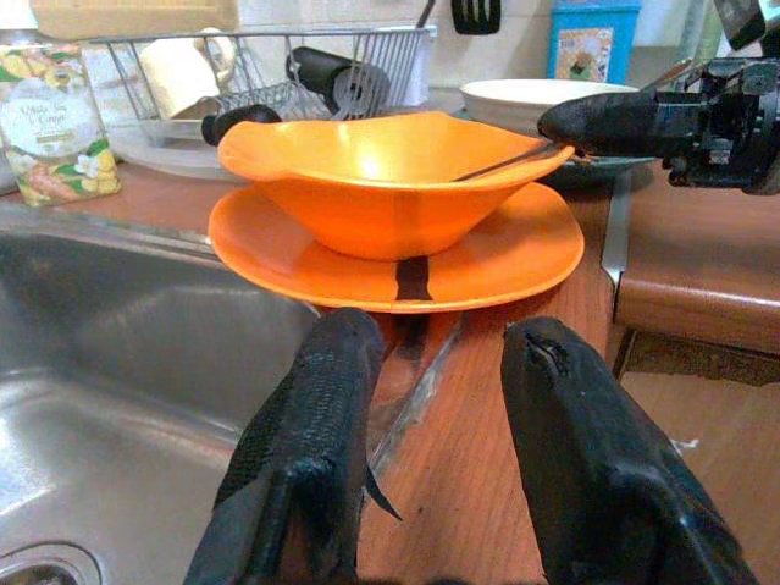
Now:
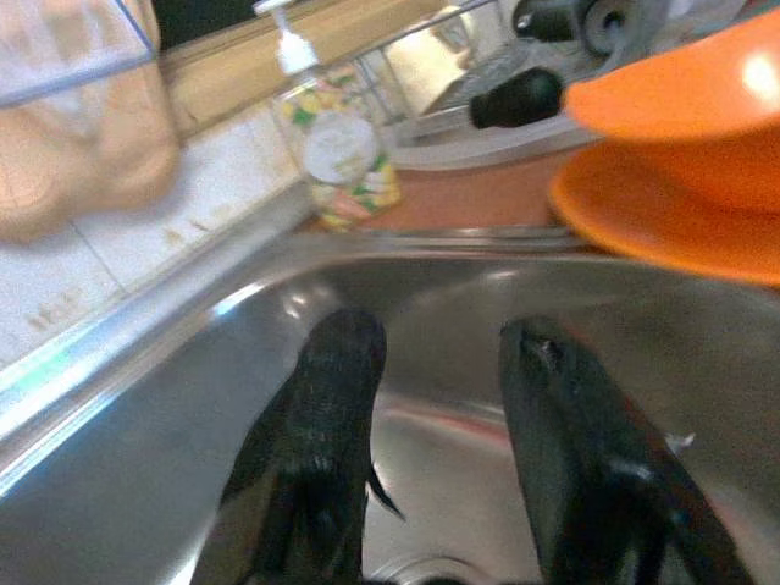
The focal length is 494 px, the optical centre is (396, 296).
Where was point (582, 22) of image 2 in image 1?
[332, 83]
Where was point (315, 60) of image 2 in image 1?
[35, 25]
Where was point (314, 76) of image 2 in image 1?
[26, 40]
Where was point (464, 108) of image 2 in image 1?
[201, 122]
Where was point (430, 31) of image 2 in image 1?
[193, 43]
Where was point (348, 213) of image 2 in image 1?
[49, 189]
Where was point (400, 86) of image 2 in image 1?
[149, 84]
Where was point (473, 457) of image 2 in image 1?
[126, 446]
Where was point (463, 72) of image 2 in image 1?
[219, 92]
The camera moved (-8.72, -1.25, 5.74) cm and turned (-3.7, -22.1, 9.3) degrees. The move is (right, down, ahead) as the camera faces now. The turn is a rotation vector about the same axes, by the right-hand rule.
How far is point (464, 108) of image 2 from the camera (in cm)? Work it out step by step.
Match in image 1: (201, 122)
Lens distortion: small
Corrected for the turn = (201, 122) rotated by (3.7, 22.1, -9.3) degrees = (372, 118)
Parallax in x = 372 − 464 = -92 px
Pixels from centre = 372 − 396 = -24 px
Depth = (focal length × move right − pixels from centre × move ahead) ÷ parallax = (494 × (-8.72) − (-24) × 5.74) ÷ (-92) = (-4307.68 − (-137.76)) ÷ (-92) = -4169.92 ÷ (-92) = 45.3 cm
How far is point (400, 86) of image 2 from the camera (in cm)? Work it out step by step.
Match in image 1: (149, 84)
Lens distortion: small
Corrected for the turn = (149, 84) rotated by (3.7, 22.1, -9.3) degrees = (324, 97)
Parallax in x = 324 − 400 = -76 px
Pixels from centre = 324 − 396 = -72 px
Depth = (focal length × move right − pixels from centre × move ahead) ÷ parallax = (494 × (-8.72) − (-72) × 5.74) ÷ (-76) = (-4307.68 − (-413.28)) ÷ (-76) = -3894.4 ÷ (-76) = 51.2 cm
